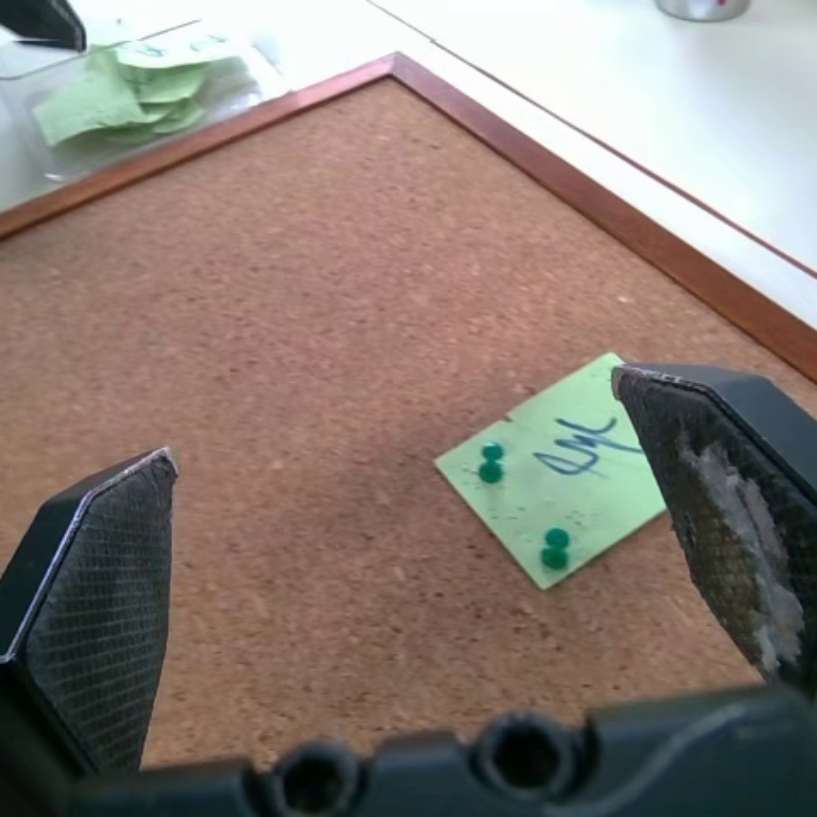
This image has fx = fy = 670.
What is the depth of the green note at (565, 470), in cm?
21.1
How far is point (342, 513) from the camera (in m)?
0.20
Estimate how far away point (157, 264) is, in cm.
27.6
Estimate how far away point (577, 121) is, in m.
0.34
